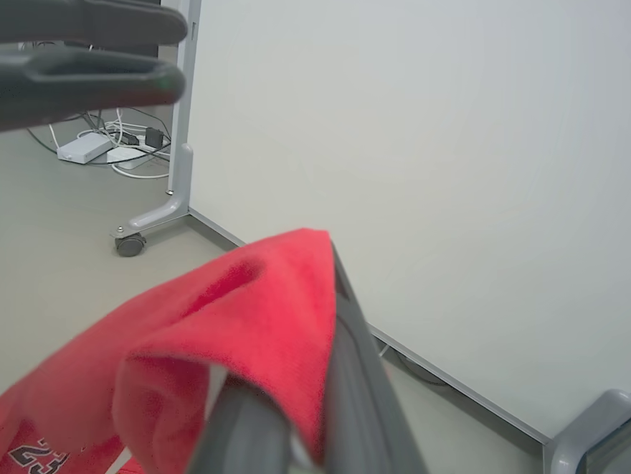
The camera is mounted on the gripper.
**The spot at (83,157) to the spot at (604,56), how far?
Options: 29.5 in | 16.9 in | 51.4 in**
51.4 in

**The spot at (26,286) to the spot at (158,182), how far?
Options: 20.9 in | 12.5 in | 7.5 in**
20.9 in

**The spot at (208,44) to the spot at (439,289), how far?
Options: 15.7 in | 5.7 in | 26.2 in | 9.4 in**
26.2 in

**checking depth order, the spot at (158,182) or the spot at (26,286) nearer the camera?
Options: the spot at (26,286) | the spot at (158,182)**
the spot at (26,286)

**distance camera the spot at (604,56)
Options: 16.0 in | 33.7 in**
16.0 in

